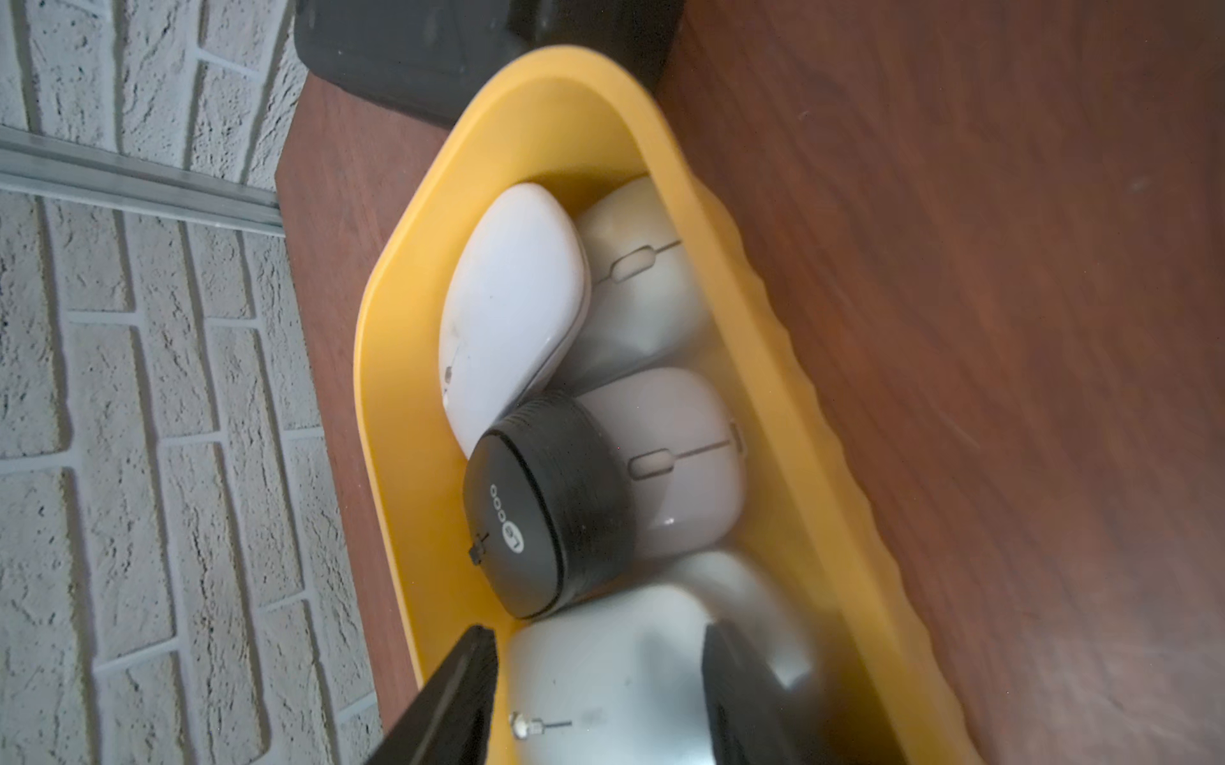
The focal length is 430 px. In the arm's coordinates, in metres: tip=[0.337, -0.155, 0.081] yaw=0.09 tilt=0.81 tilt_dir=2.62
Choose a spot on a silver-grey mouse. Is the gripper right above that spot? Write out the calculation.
Silver-grey mouse: pixel (610, 675)
Going straight down, the gripper lands at: (698, 568)
Offset right in the image ≈ -0.012 m
Offset up in the image ≈ -0.022 m
Image right, in the arm's axes = (cos(yaw), sin(yaw)) = (cos(0.09), sin(0.09)) = (0.996, 0.090)
Image up, in the arm's axes = (-sin(yaw), cos(yaw)) = (-0.090, 0.996)
Move = offset right × image right + offset up × image up = -0.012 × (0.996, 0.090) + (-0.022) × (-0.090, 0.996) = (-0.010, -0.023) m
Target = tip + move = (0.337, -0.155) + (-0.010, -0.023) = (0.327, -0.178) m
Distance to move = √((-0.010)² + (-0.023)²) = 0.025 m
Lined up (within 0.02 m)? 0.025 ≥ 0.02, so no
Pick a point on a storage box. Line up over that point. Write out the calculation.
Storage box: pixel (397, 278)
Going straight down, the gripper lands at: (698, 568)
Offset right in the image ≈ -0.105 m
Offset up in the image ≈ 0.089 m
Image right, in the arm's axes = (cos(yaw), sin(yaw)) = (cos(0.09), sin(0.09)) = (0.996, 0.090)
Image up, in the arm's axes = (-sin(yaw), cos(yaw)) = (-0.090, 0.996)
Move = offset right × image right + offset up × image up = -0.105 × (0.996, 0.090) + 0.089 × (-0.090, 0.996) = (-0.113, 0.079) m
Target = tip + move = (0.337, -0.155) + (-0.113, 0.079) = (0.224, -0.076) m
Distance to move = √((-0.113)² + 0.079²) = 0.138 m
Already lined up (within 0.02 m)? 0.138 ≥ 0.02, so no
